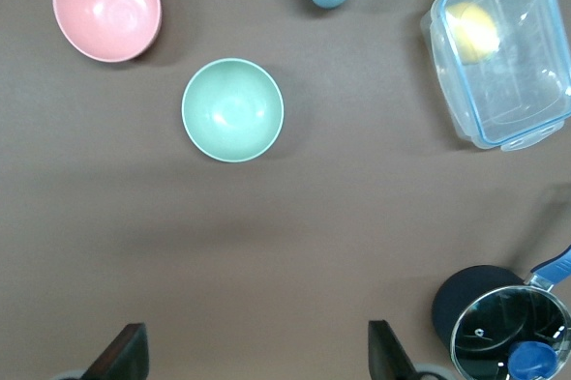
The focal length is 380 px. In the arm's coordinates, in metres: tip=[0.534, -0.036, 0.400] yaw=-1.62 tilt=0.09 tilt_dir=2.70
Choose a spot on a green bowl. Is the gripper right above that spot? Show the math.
Green bowl: at (233, 105)
Spot straight below the gripper: (283, 175)
Gap right in the image ~ -0.069 m
Gap up in the image ~ 0.103 m
Image right, in the arm's axes = (cos(yaw), sin(yaw)) = (cos(-1.62), sin(-1.62)) = (-0.049, -0.999)
Image up, in the arm's axes = (-sin(yaw), cos(yaw)) = (0.999, -0.049)
Move = gap right * image right + gap up * image up = -0.069 * (-0.049, -0.999) + 0.103 * (0.999, -0.049) = (0.106, 0.064) m
New position = tip + move = (0.534, -0.036) + (0.106, 0.064) = (0.640, 0.028) m
Distance to move = sqrt(0.106**2 + 0.064**2) = 0.124 m
Lined up (within 0.02 m)? 0.124 >= 0.02, so no
